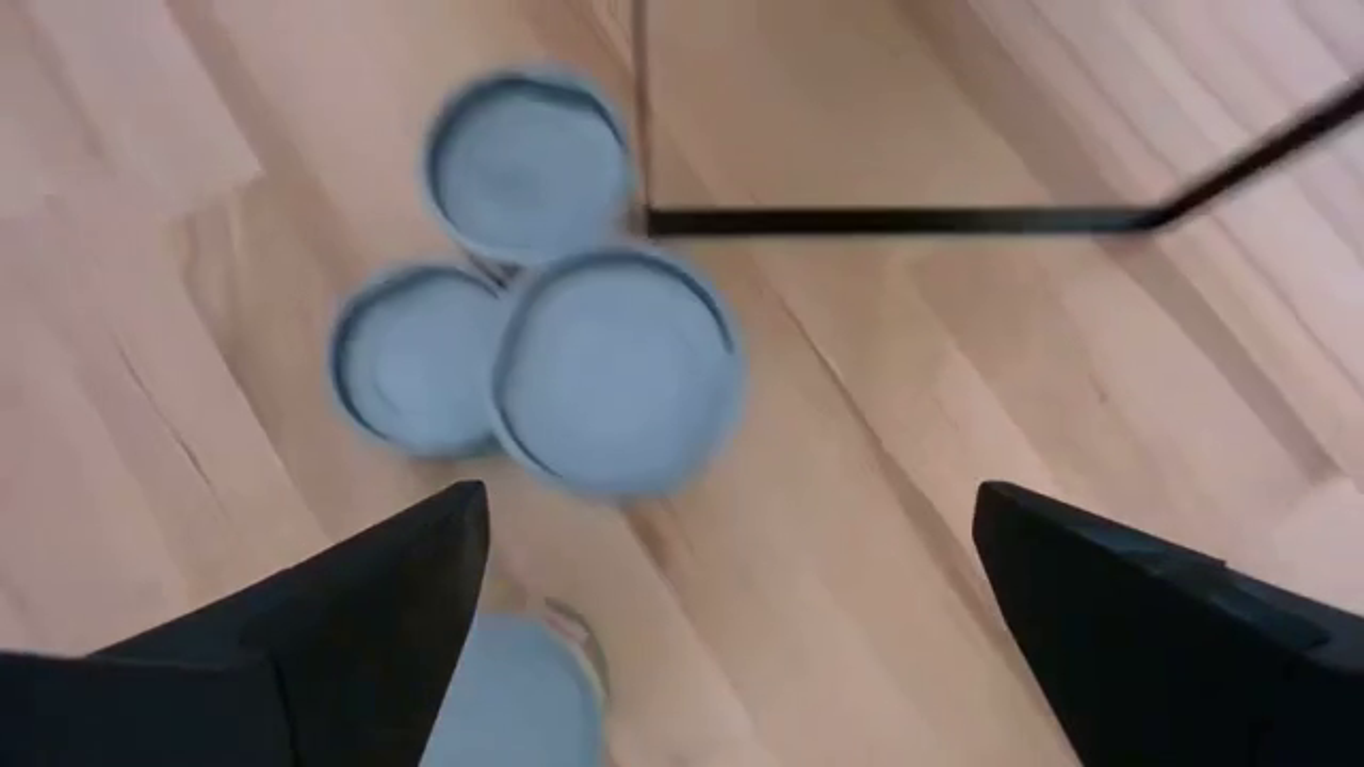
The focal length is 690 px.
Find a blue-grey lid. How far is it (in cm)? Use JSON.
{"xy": [527, 171], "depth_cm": 21.4}
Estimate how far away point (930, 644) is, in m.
0.240
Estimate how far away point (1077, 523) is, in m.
0.087
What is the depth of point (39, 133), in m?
0.263
